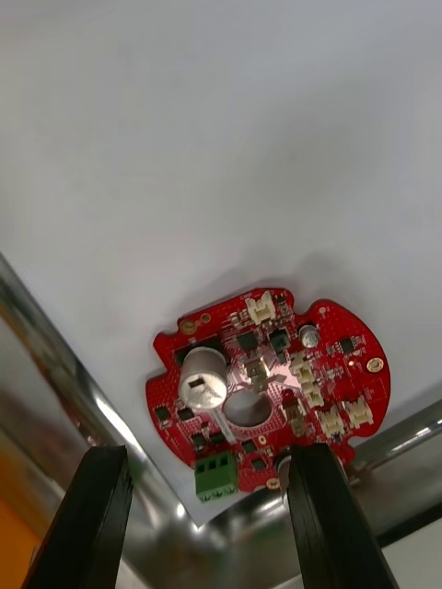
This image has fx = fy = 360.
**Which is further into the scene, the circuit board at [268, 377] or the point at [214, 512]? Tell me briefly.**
The point at [214, 512] sits farther back.

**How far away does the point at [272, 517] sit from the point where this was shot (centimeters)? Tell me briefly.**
I'd say 15.6cm.

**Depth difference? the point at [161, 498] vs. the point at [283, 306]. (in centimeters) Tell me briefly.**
2.9cm more distance.

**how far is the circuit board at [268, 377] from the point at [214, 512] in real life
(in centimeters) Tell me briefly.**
Roughly 7.5cm.

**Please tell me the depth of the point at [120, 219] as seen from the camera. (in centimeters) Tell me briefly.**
It's 11.5cm away.

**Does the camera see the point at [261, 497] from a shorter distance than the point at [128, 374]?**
no

